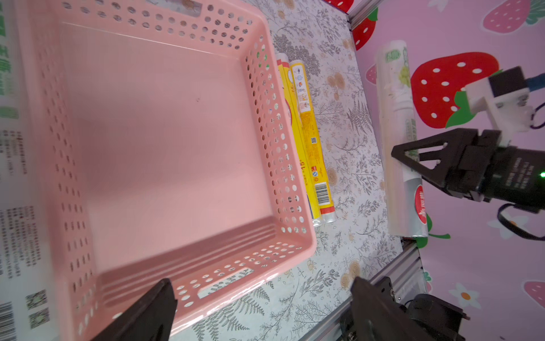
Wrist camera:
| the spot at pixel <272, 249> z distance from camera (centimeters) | 26.7 |
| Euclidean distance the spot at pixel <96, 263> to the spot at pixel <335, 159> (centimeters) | 43.5 |
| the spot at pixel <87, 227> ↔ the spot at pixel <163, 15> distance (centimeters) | 25.3 |
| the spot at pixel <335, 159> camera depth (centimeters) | 44.3 |
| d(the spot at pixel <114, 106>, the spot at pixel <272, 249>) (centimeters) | 26.6 |
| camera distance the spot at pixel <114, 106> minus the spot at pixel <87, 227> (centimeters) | 3.8 |
